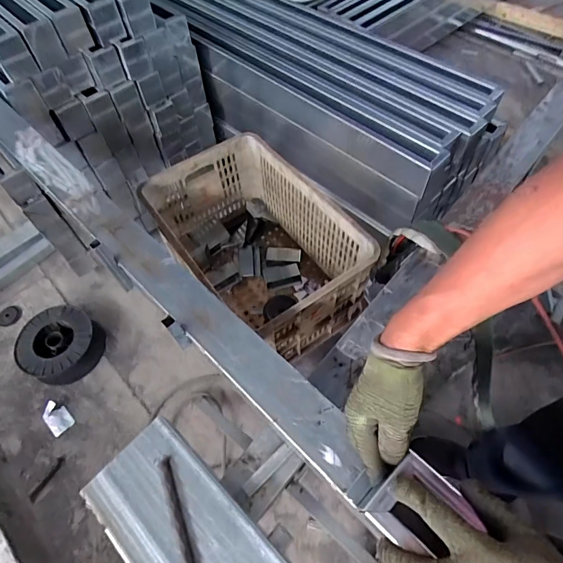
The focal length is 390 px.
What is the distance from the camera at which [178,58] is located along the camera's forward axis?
1.231 meters

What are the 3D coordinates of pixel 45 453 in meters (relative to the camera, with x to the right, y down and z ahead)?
(-0.737, 0.538, 1.214)

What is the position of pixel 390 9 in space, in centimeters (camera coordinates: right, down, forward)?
(54.3, -135.2, 193.7)

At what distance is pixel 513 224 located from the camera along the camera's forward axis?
35.0 centimetres

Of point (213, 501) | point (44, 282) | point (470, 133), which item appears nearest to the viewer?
point (213, 501)

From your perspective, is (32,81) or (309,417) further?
(32,81)

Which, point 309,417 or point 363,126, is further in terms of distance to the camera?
point 363,126

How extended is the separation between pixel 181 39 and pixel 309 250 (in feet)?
2.573

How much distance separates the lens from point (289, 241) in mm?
1165

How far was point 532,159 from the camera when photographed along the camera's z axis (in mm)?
920

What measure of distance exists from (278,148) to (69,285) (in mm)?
956

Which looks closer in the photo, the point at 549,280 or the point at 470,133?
the point at 549,280

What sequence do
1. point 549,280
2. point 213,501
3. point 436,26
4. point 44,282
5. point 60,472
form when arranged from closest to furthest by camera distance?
point 549,280 < point 213,501 < point 60,472 < point 44,282 < point 436,26

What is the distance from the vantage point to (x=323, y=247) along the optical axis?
3.391ft

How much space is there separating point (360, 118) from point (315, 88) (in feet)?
0.550

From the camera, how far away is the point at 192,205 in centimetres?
109.2

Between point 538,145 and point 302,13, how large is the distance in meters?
0.909

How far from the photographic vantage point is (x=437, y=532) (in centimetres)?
37.0

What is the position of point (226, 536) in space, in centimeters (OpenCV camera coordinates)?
(-7.3, 33.9, 51.7)

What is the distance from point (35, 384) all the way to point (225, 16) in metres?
1.384

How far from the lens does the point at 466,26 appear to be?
232.3cm

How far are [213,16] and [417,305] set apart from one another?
52.38 inches

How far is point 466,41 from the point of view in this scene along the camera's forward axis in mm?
2251
